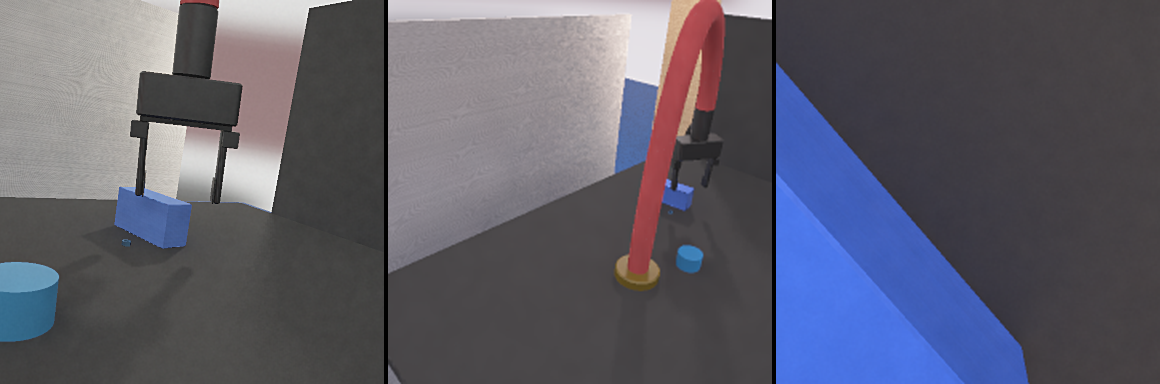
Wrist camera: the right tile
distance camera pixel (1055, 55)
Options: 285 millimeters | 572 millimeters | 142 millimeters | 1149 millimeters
142 millimeters
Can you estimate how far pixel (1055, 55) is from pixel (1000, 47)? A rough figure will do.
12 millimeters
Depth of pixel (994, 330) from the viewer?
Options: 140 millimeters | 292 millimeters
140 millimeters
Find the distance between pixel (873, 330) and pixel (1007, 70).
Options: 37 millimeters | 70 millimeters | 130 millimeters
70 millimeters
